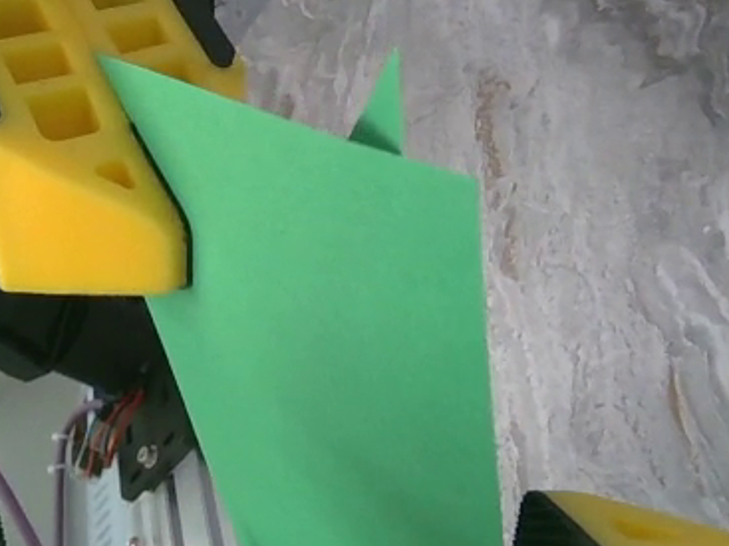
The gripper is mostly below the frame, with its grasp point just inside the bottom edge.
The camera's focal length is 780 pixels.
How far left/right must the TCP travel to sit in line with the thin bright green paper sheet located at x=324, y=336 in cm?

0.8cm to the right

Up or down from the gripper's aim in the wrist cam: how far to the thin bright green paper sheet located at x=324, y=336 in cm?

2.0cm up

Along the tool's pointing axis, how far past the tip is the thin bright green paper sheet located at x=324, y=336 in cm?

1.3cm

